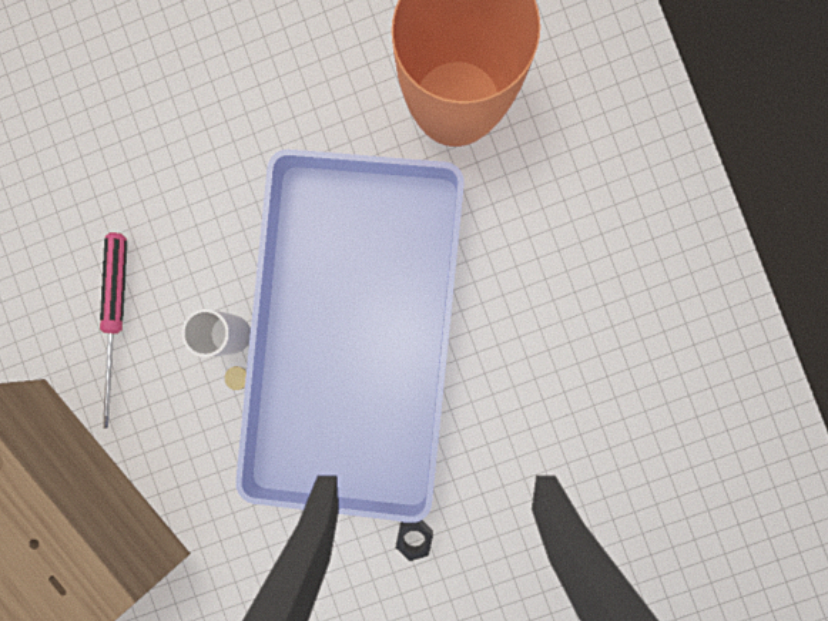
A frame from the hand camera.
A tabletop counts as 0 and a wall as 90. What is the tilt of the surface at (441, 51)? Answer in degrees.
About 76 deg.
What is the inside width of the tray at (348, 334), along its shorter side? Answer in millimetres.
About 133 mm.
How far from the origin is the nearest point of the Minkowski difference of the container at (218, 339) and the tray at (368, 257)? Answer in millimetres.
About 8 mm.
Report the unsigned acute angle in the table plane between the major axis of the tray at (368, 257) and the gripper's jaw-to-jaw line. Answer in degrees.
About 84 deg.
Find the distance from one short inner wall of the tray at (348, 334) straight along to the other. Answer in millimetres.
About 248 mm.
